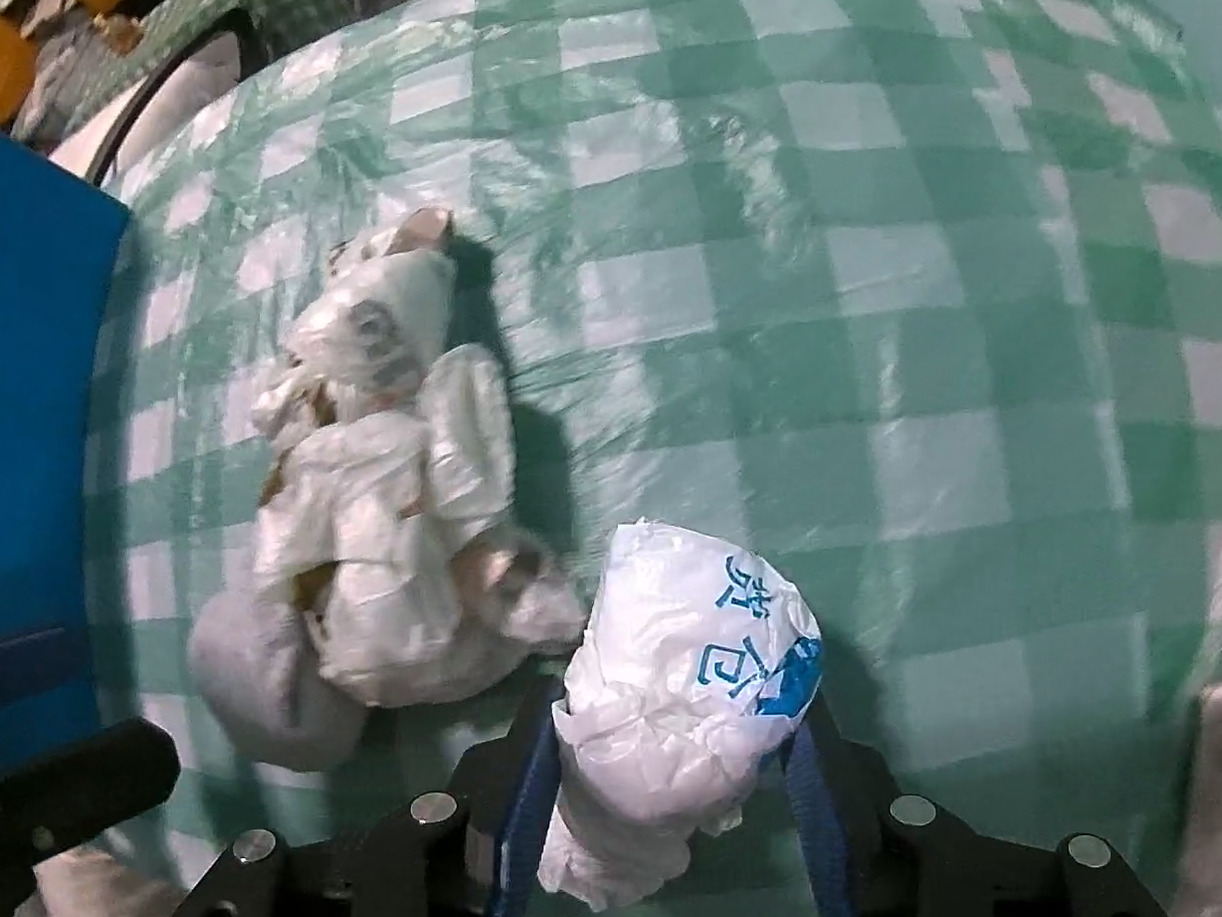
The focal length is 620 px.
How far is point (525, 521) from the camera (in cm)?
16.1
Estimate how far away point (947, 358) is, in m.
0.149
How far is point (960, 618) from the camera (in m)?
0.145
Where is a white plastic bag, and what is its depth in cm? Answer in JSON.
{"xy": [695, 671], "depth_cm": 10.1}
